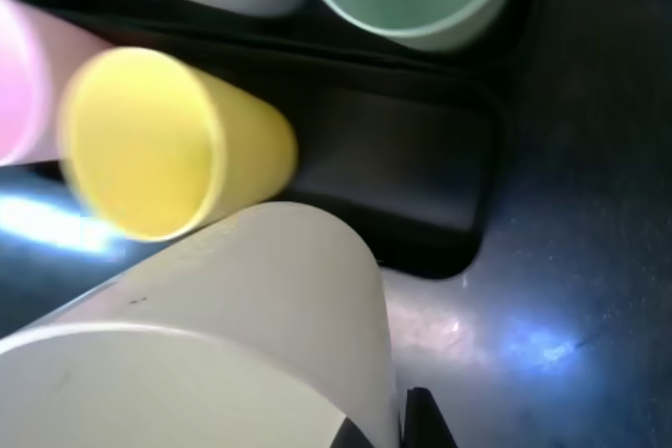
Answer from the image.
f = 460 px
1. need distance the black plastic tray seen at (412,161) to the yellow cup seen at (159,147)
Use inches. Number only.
4.5
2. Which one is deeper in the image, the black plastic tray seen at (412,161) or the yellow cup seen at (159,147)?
black plastic tray
